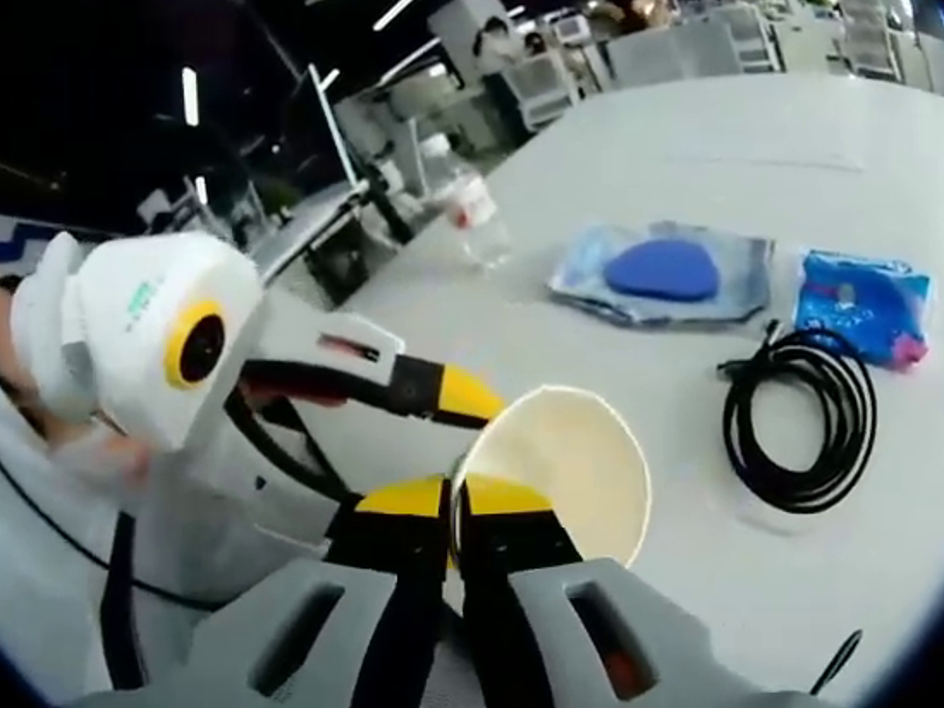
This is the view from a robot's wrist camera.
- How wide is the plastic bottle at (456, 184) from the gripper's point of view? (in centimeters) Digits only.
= 5.7
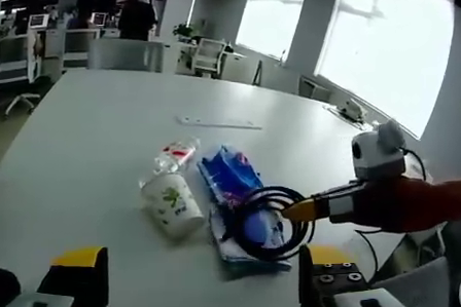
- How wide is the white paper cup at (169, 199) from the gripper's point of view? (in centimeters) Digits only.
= 6.2
